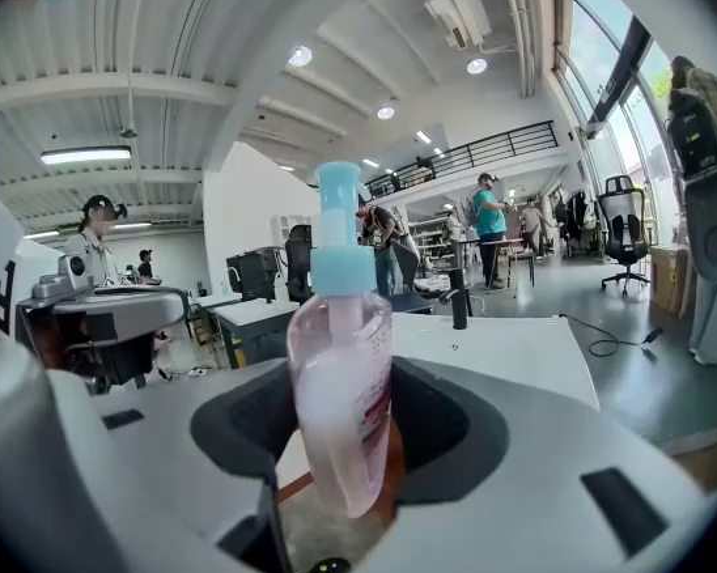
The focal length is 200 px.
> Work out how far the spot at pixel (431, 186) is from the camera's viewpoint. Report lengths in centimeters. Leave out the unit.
549.0
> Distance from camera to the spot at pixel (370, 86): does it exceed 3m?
yes
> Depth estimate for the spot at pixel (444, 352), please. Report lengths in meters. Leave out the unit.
0.525
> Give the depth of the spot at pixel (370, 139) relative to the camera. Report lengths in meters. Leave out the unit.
6.227
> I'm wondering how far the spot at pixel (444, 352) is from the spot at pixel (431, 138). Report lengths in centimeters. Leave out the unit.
744.3
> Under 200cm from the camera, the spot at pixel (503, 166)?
no
